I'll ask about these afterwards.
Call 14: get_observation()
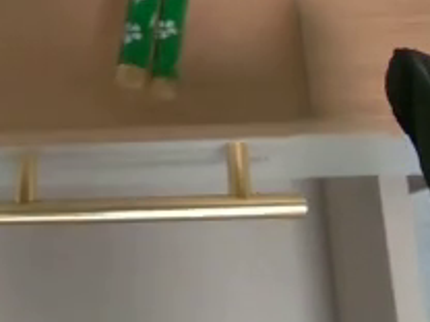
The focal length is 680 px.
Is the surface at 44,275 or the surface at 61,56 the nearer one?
The surface at 61,56
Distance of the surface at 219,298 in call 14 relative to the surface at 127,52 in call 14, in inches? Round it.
17 inches
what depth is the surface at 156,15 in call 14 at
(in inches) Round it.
7 inches
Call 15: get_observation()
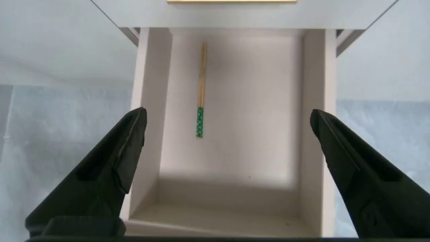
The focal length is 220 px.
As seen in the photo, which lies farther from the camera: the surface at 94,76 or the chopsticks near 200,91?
The surface at 94,76
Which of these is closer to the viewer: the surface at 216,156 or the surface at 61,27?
The surface at 61,27
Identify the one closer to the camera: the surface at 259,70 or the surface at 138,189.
The surface at 138,189
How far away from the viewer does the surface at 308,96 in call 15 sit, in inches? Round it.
18 inches
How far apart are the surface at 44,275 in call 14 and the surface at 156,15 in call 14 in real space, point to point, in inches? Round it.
17 inches
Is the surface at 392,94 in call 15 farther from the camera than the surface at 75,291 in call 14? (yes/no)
Yes
